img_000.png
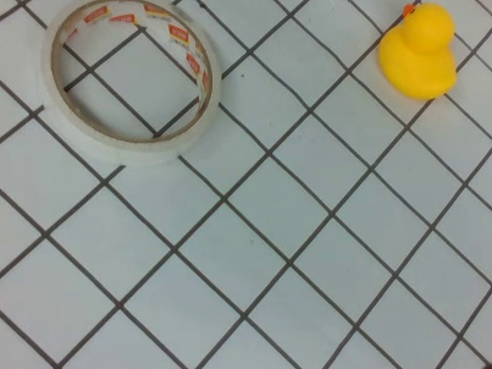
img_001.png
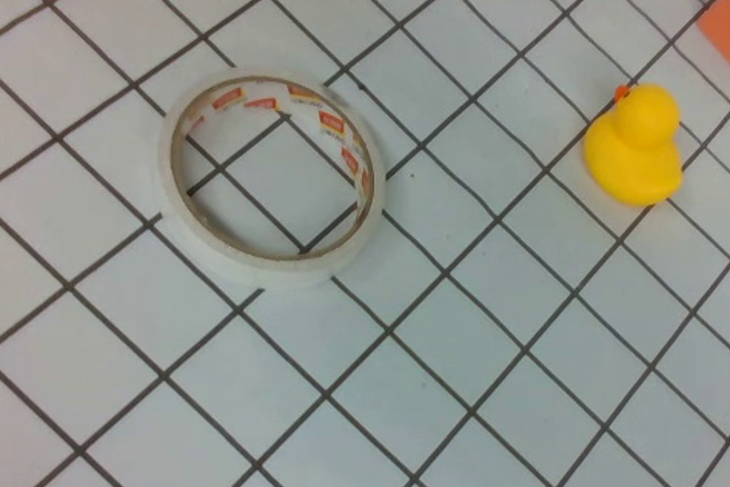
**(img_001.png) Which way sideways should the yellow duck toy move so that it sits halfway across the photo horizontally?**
Left.

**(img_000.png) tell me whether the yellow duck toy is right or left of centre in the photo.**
Right.

